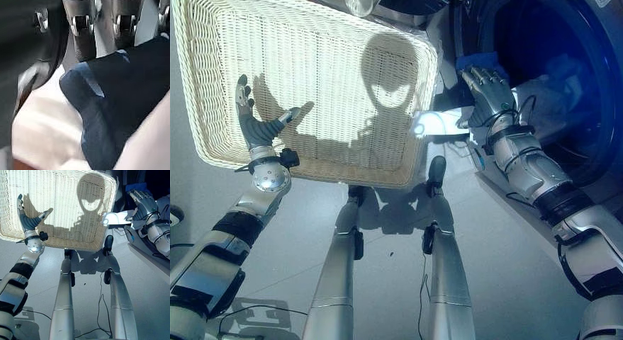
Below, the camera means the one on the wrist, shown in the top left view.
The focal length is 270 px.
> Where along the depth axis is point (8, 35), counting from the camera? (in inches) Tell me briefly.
Point (8, 35) lies at roughly 2in from the camera.
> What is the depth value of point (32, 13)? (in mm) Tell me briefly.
Relative to the camera, point (32, 13) sits at a depth of 60mm.
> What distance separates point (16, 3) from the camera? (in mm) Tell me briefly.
Relative to the camera, point (16, 3) sits at a depth of 55mm.
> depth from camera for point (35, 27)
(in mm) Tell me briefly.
Point (35, 27) lies at roughly 67mm from the camera.
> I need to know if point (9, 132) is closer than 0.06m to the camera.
no
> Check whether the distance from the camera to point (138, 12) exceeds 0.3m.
no
